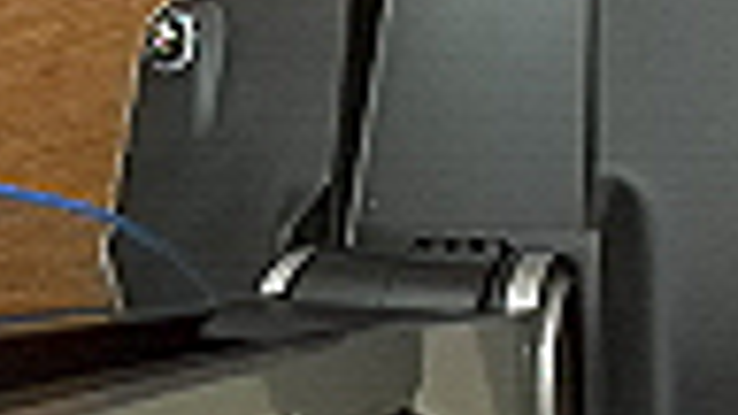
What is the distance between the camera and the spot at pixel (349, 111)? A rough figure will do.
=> Roughly 52 cm
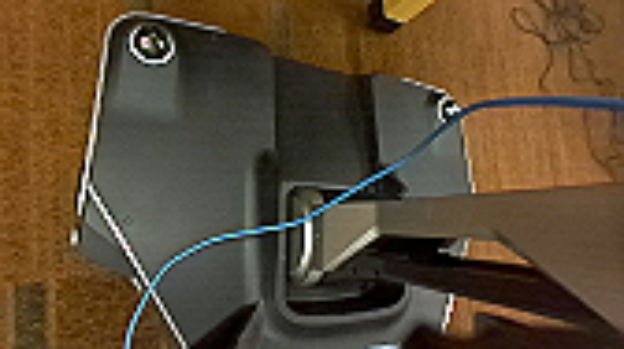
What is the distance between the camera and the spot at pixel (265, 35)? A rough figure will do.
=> Roughly 83 cm
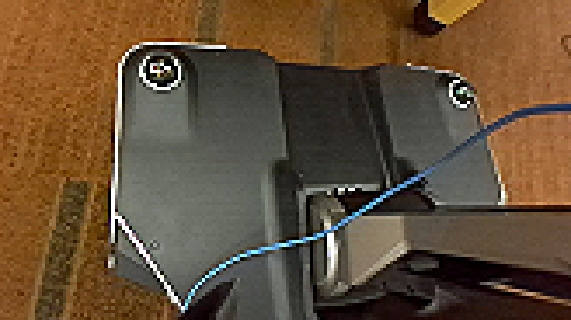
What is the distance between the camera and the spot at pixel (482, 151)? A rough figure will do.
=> Roughly 59 cm
